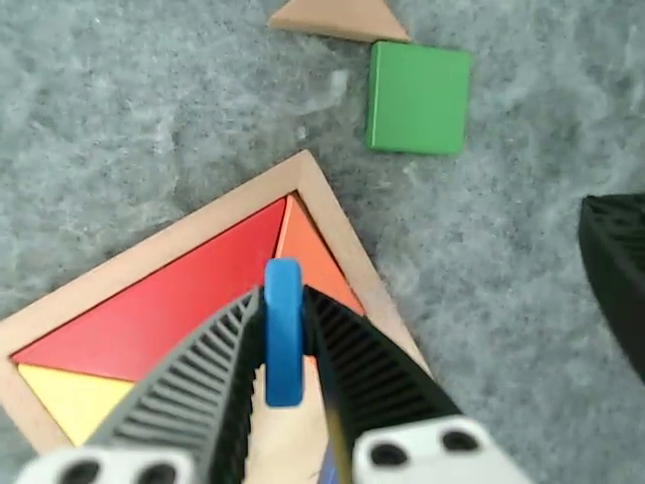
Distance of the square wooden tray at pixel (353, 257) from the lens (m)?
I'd estimate 0.156 m.
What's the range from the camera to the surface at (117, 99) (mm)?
145 mm from the camera.
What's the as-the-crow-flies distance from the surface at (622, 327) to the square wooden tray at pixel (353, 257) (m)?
Estimated: 0.078 m.
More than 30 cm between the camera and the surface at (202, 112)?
Nope.
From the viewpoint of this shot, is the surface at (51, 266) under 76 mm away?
Nope.
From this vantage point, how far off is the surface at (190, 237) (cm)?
Approximately 14.8 cm.
